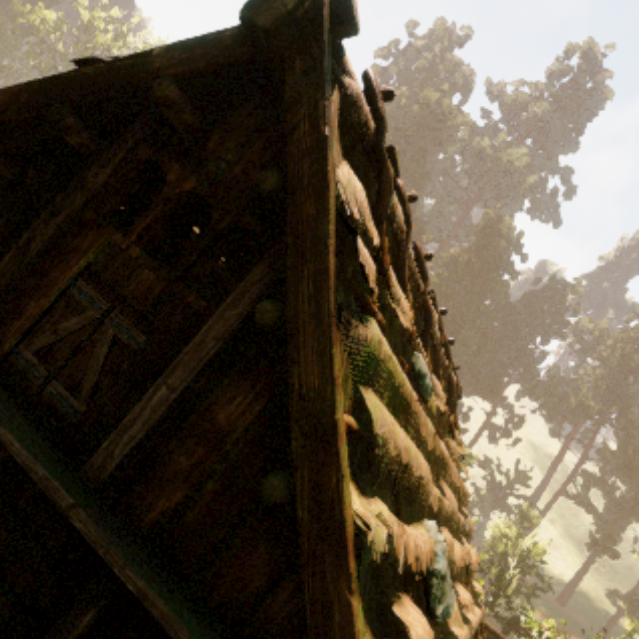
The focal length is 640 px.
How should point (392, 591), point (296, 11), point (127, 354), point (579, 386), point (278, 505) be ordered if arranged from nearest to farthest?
point (278, 505) → point (392, 591) → point (296, 11) → point (127, 354) → point (579, 386)

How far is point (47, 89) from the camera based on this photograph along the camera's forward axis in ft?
19.5

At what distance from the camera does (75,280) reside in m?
5.86

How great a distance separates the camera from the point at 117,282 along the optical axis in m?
5.68

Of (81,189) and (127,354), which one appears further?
(81,189)

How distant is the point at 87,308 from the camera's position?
5.74m

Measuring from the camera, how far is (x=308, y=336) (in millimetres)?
4340

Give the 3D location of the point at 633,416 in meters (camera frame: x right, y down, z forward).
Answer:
(30.32, 9.49, 59.77)

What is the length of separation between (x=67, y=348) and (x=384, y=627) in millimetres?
3484

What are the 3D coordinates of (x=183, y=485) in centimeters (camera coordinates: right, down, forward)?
(-101, 126, 482)

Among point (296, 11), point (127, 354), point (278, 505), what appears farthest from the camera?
point (127, 354)

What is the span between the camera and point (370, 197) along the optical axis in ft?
22.0

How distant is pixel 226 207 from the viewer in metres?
5.57

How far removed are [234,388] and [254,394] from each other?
18 cm

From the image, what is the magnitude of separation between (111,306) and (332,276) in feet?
7.29

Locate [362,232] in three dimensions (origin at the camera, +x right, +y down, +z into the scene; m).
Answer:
(0.37, -0.71, 5.39)

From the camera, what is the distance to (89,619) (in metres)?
4.19

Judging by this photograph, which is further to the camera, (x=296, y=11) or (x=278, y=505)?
(x=296, y=11)

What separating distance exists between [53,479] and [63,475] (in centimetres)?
17

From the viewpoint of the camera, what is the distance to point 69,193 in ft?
19.7

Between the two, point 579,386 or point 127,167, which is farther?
point 579,386

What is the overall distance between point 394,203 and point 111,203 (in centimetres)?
304

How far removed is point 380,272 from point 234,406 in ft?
6.34
